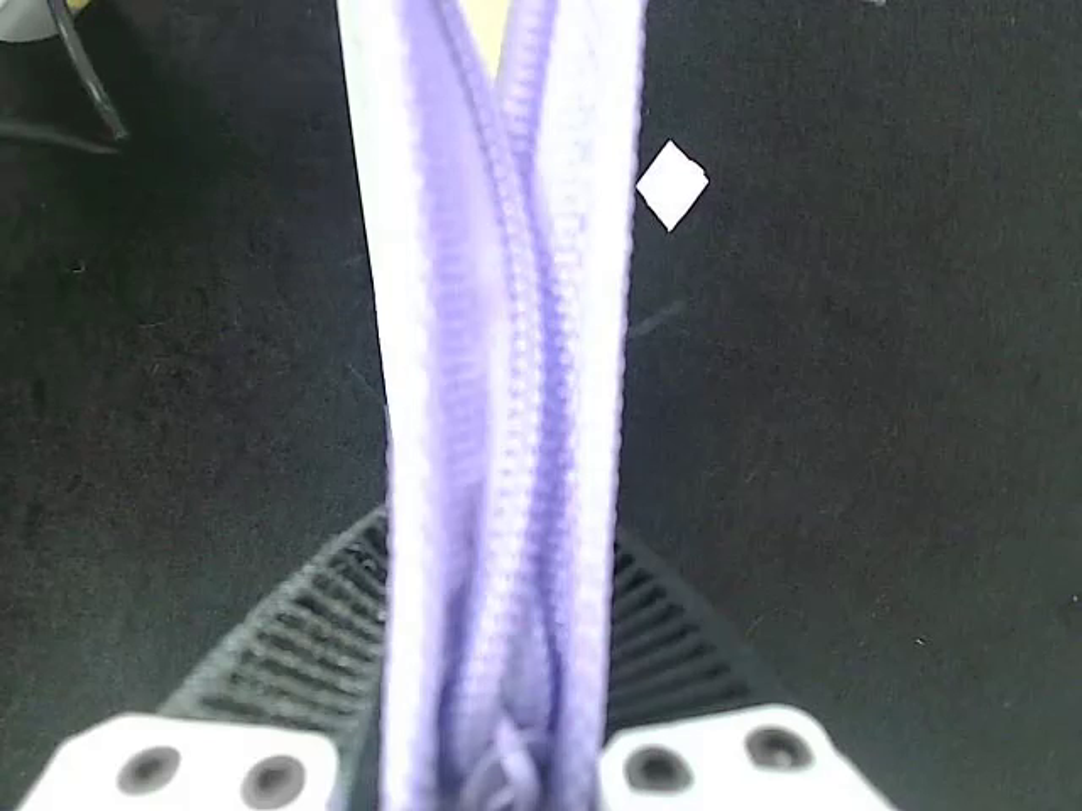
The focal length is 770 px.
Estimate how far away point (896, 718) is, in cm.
29.8
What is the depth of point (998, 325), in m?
0.30
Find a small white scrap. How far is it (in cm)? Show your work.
Location: (673, 181)
Opposite edges: (651, 207), (691, 160)
Size in the image = √((691 − 651)² + (207 − 160)²) = 62 px
Actual size ≈ 2.2 cm
Distance = focal length × actual size ÷ size in the image = 770 × 2.2 ÷ 62 = 27.3 cm
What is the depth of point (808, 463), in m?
0.28
